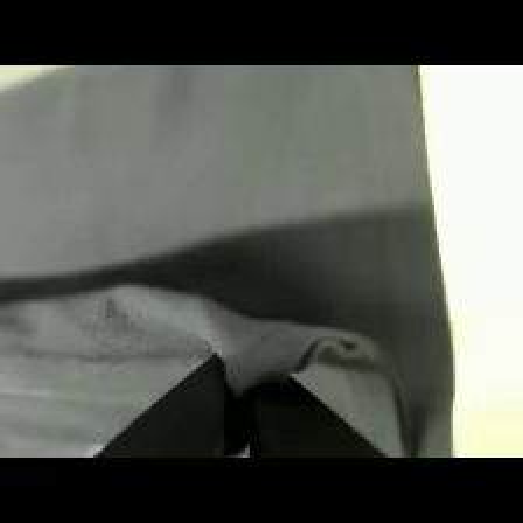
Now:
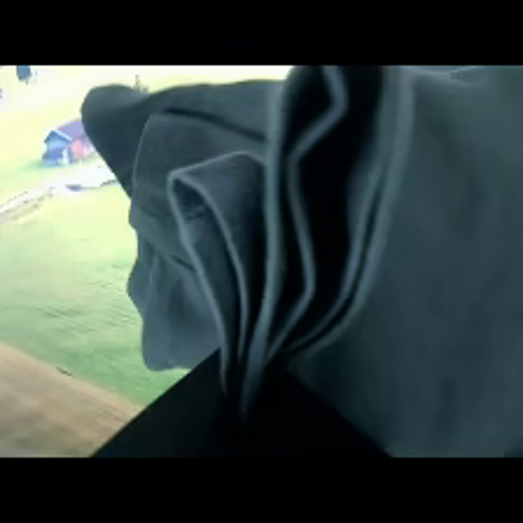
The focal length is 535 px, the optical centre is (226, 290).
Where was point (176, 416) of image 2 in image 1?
on the gripper
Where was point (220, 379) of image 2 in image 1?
on the gripper
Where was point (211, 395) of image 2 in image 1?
on the gripper
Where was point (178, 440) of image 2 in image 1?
on the gripper
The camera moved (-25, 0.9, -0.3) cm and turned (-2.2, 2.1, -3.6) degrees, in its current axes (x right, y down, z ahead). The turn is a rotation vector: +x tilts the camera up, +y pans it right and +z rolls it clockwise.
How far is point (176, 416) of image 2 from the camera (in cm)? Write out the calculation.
Match in image 1: it moves with the camera, so can't triangulate
Depth ≈ 11.3 cm
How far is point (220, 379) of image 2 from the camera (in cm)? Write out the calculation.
Match in image 1: it moves with the camera, so can't triangulate
Depth ≈ 13.6 cm
